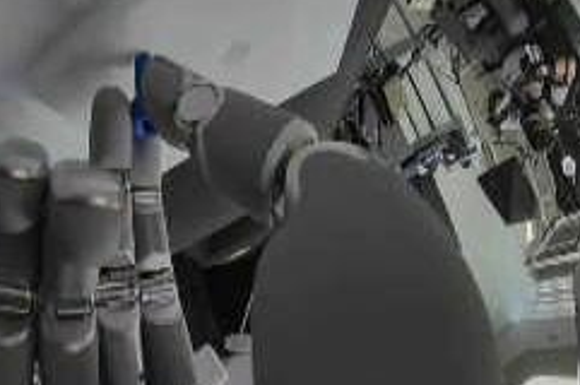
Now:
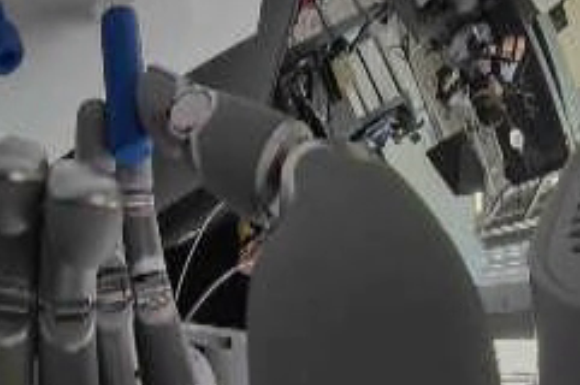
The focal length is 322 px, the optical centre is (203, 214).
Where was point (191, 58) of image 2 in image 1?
[279, 97]
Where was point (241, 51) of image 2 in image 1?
[318, 89]
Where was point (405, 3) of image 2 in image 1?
[456, 25]
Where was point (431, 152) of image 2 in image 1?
[482, 179]
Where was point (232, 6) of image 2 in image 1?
[319, 54]
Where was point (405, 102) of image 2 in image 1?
[457, 126]
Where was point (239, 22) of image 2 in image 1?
[322, 67]
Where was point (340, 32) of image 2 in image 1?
[393, 56]
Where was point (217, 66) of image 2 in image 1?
[297, 102]
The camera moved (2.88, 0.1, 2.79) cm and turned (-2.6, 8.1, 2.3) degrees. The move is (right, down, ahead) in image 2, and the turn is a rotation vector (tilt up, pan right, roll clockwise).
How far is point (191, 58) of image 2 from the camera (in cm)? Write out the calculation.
In image 1: (279, 97)
Lens distortion: too large to triangulate
Depth ≈ 20.7 cm
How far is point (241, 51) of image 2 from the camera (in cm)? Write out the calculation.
In image 1: (318, 89)
Lens distortion: too large to triangulate
Depth ≈ 23.9 cm
